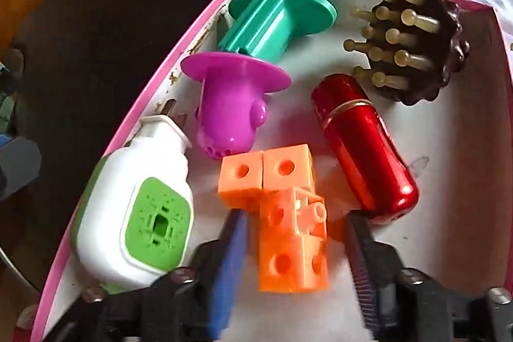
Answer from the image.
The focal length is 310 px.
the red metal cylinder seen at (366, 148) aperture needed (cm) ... 2.5
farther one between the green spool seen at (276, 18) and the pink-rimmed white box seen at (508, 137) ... green spool
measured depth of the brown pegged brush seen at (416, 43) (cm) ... 12.2
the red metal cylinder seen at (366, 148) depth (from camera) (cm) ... 12.3
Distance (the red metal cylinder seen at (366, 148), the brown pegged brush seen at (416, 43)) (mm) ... 51
